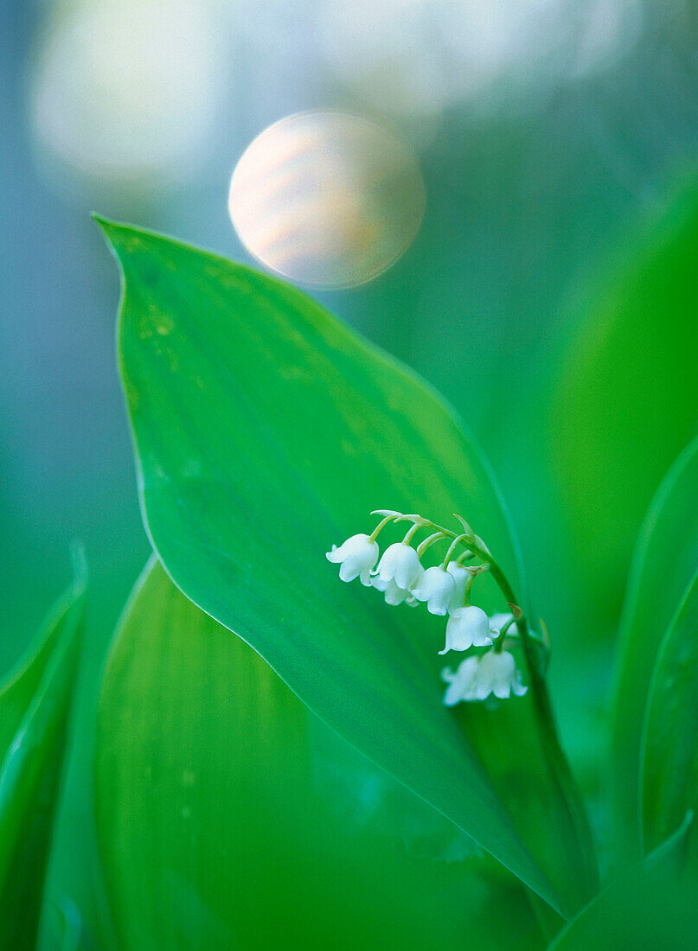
Question: What's the overall length of the green leaf located at (302, 488)?
Options: 102 mm | 149 mm
Answer: 149 mm

Question: Would you mind estimating how wide the curved flower stem located at (539, 710) is? Roughly is fine.
Answer: 3 mm

Question: How much distance separates the camera from the flower cluster located at (439, 599)?
Options: 155 mm | 71 mm
Answer: 155 mm

Question: Determine the physical width of the green leaf located at (302, 488).
Options: 28 mm | 120 mm | 246 mm | 58 mm
Answer: 58 mm

